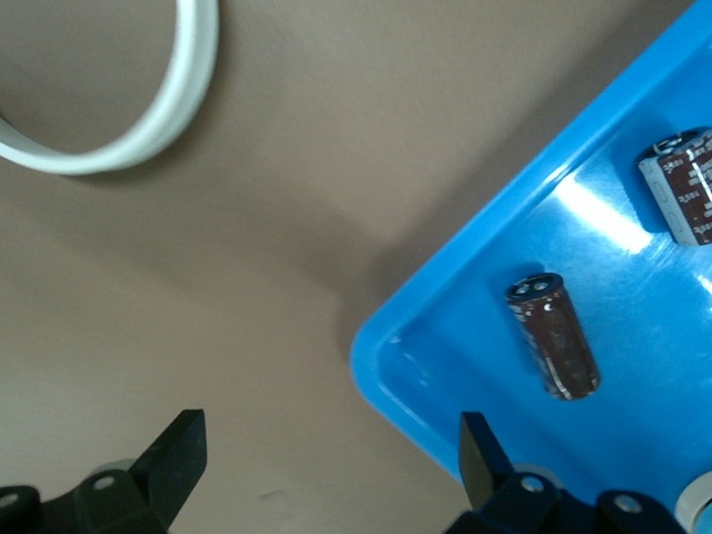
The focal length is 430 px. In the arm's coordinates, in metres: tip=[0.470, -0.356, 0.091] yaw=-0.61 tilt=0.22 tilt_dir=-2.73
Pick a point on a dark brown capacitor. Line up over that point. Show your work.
Dark brown capacitor: pixel (540, 303)
Going straight down, the gripper lands at: (353, 357)
Error right in the image: about 0.092 m
Error up in the image: about 0.033 m
Image right, in the arm's axes = (cos(yaw), sin(yaw)) = (cos(-0.61), sin(-0.61)) = (0.820, -0.573)
Image up, in the arm's axes = (-sin(yaw), cos(yaw)) = (0.573, 0.820)
Move = error right * image right + error up * image up = 0.092 * (0.820, -0.573) + 0.033 * (0.573, 0.820) = (0.094, -0.026) m
Target = tip + move = (0.470, -0.356) + (0.094, -0.026) = (0.564, -0.382) m
Length of the move = sqrt(0.094^2 + (-0.026)^2) = 0.098 m
Lined up before moving (within 0.02 m)? 0.098 >= 0.02, so no
